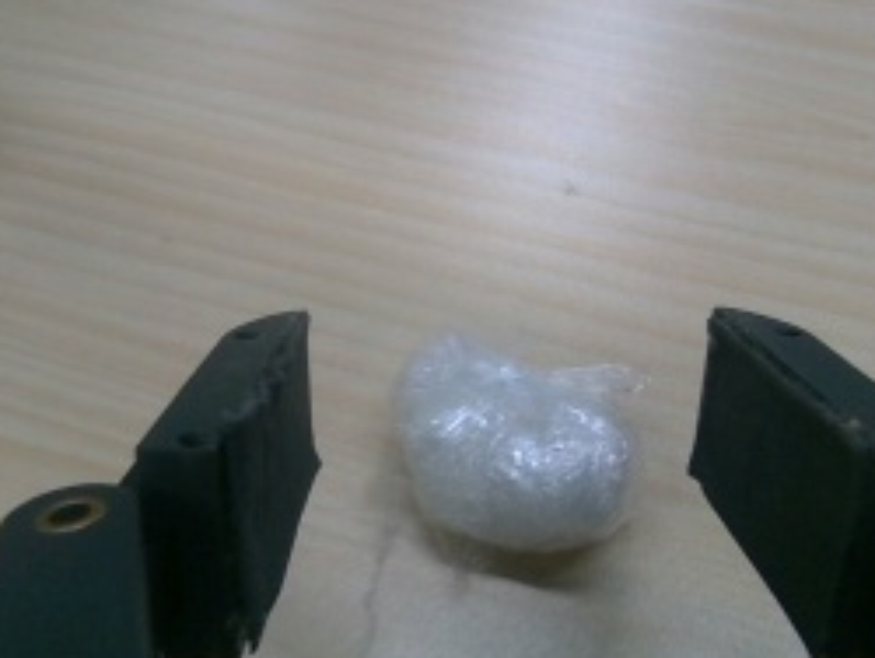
What's the depth of the plastic wad in this frame?
Answer: 133 mm
Would the plastic wad go between two walls 21 mm apart?
Answer: No
